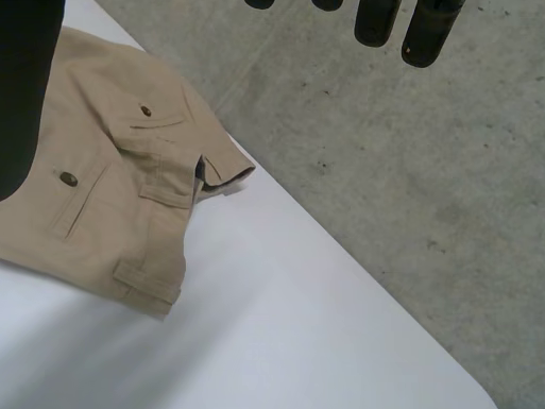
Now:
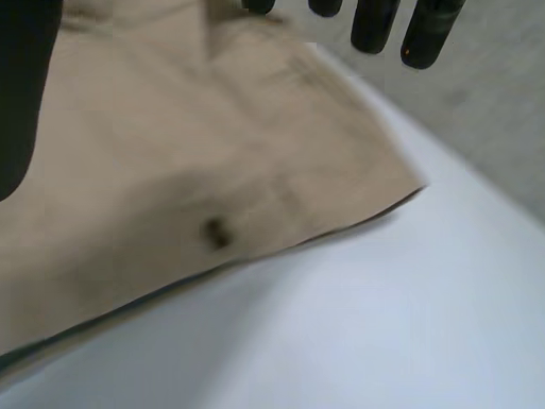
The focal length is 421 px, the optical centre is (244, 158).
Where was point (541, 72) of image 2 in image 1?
[391, 152]
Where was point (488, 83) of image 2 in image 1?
[348, 157]
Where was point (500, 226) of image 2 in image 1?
[343, 302]
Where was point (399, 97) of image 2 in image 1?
[271, 161]
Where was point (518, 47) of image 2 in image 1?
[374, 127]
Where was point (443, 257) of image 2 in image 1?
[261, 347]
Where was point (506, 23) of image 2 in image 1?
[363, 104]
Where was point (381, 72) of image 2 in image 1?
[256, 136]
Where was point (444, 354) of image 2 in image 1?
out of view
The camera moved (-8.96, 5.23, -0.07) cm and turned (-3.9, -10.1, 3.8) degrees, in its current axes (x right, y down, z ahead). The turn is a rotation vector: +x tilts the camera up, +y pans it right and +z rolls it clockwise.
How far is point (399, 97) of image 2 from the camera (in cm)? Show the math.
Match in image 1: (271, 161)
Lens distortion: small
Without the rotation = (271, 161) rotated by (3.9, 10.1, -3.8) degrees = (346, 128)
Disparity in x = 346 - 399 = -53 px
Pixels from centre = 346 - 244 = 102 px
Depth = (focal length * move right - pixels from centre * move ahead) / disparity = (421 * (-8.96) - 102 * (-0.07)) / (-53) = (-3772.16 - (-7.14)) / (-53) = -3765.02 / (-53) = 71.0 cm
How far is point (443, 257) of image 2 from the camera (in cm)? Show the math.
Match in image 1: (261, 347)
Lens distortion: small
Without the rotation = (261, 347) rotated by (3.9, 10.1, -3.8) degrees = (347, 314)
Disparity in x = 347 - 443 = -96 px
Pixels from centre = 347 - 244 = 103 px
Depth = (focal length * move right - pixels from centre * move ahead) / disparity = (421 * (-8.96) - 103 * (-0.07)) / (-96) = (-3772.16 - (-7.21)) / (-96) = -3764.95 / (-96) = 39.2 cm
